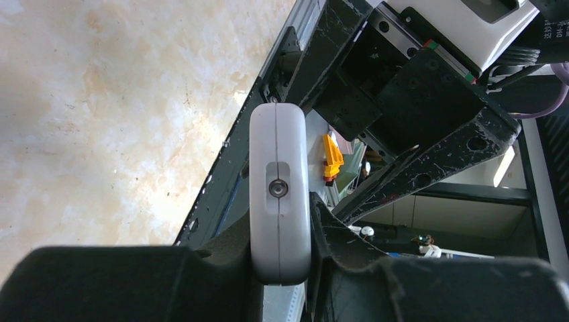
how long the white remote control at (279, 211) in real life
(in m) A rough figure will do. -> I'd put the white remote control at (279, 211) at 0.05 meters.
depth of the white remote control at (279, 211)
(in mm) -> Roughly 78 millimeters from the viewpoint.
